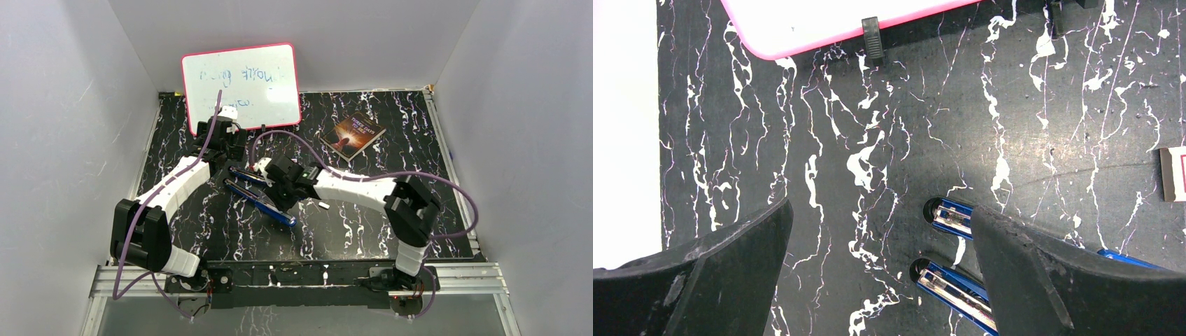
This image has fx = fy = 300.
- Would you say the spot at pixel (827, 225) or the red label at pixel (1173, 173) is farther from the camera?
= spot at pixel (827, 225)
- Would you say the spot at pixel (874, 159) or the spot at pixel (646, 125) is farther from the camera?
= spot at pixel (646, 125)
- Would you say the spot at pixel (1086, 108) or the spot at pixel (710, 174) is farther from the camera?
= spot at pixel (710, 174)
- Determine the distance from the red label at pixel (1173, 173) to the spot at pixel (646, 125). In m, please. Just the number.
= 0.521
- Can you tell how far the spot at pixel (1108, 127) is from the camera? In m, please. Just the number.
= 0.232
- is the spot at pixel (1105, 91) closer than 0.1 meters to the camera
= No.
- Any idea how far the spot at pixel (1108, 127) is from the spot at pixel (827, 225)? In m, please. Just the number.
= 0.254
